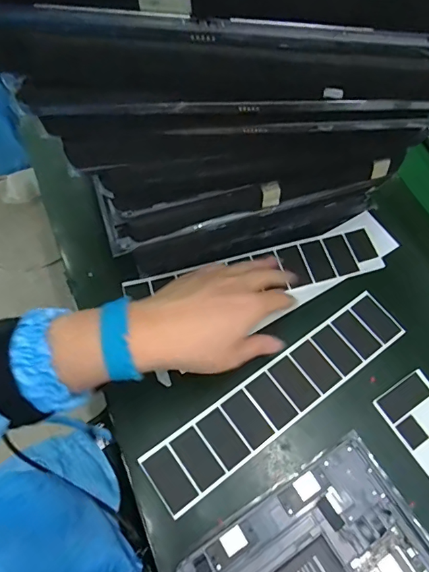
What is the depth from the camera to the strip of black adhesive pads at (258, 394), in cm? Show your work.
Edges: (155, 490), (381, 306)
Real size parallel to the image plane ≈ 26.9 cm
Apparent size = √((381 − 155)² + (490 − 306)²) = 291 px
Focal length ≈ 460 px
Depth = focal length × real size / apparent size = 460 × 26.9 / 291 = 42.5 cm
